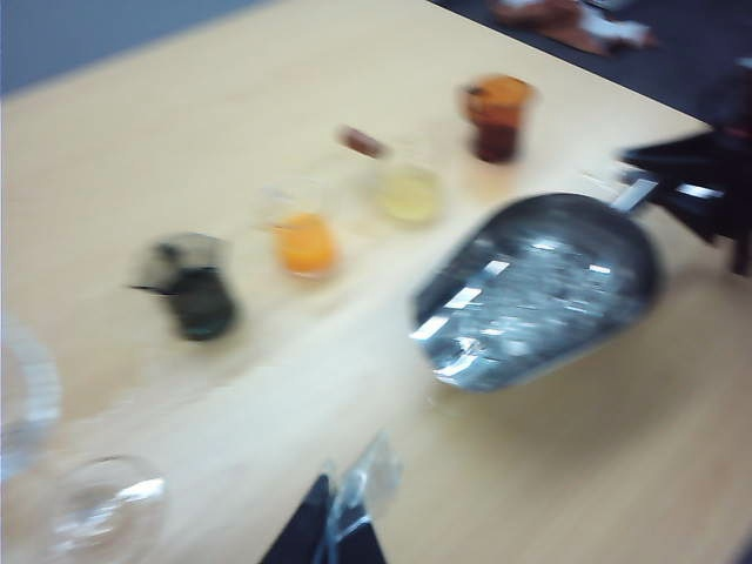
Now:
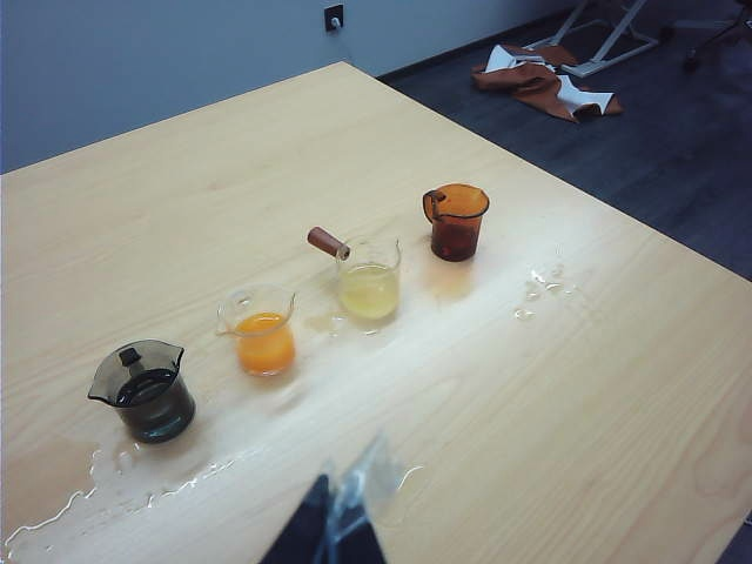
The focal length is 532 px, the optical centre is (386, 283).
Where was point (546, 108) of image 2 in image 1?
[575, 43]
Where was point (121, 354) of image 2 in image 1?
[163, 249]
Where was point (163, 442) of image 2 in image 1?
[210, 339]
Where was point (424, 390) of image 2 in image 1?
hidden
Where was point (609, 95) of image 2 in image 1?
[638, 25]
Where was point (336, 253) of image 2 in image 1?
[375, 154]
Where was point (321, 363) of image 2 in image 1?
[364, 265]
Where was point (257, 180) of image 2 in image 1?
[286, 93]
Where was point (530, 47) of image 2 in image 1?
out of view
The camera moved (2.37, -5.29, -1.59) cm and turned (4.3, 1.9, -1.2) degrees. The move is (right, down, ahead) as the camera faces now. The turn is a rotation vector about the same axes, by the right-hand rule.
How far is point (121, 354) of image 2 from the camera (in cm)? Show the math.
In image 1: (163, 249)
Lens distortion: small
Corrected for the turn = (163, 249) rotated by (-4.3, -1.9, 1.2) degrees = (143, 284)
Disparity in y = 284 - 354 = -70 px
Pixels from centre = 284 - 283 = 1 px
Depth = (focal length * move down - pixels from centre * move ahead) / disparity = (532 * (-5.29) - 1 * (-1.59)) / (-70) = (-2814.28 - (-1.59)) / (-70) = -2812.69 / (-70) = 40.2 cm
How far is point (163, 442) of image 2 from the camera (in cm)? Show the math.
In image 1: (210, 339)
Lens distortion: small
Corrected for the turn = (210, 339) rotated by (-4.3, -1.9, 1.2) degrees = (187, 377)
Disparity in y = 377 - 442 = -65 px
Pixels from centre = 377 - 283 = 94 px
Depth = (focal length * move down - pixels from centre * move ahead) / disparity = (532 * (-5.29) - 94 * (-1.59)) / (-65) = (-2814.28 - (-149.46)) / (-65) = -2664.82 / (-65) = 41.0 cm
